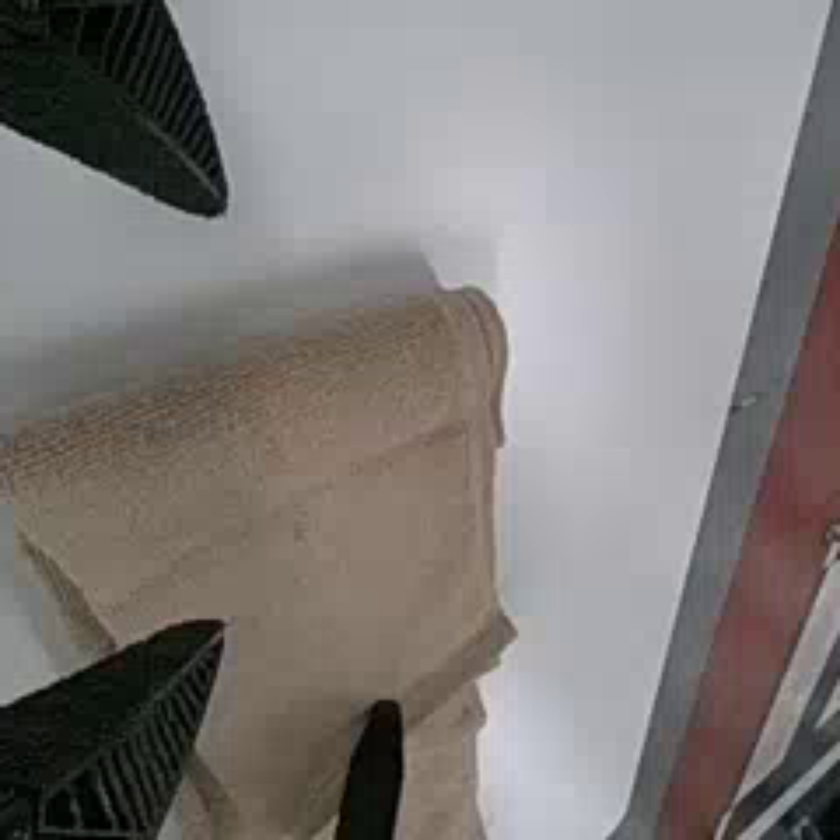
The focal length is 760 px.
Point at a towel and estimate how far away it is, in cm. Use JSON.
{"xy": [257, 495], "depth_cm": 29.5}
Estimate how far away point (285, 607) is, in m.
0.334
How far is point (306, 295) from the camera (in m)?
0.285
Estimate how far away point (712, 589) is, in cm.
287.4
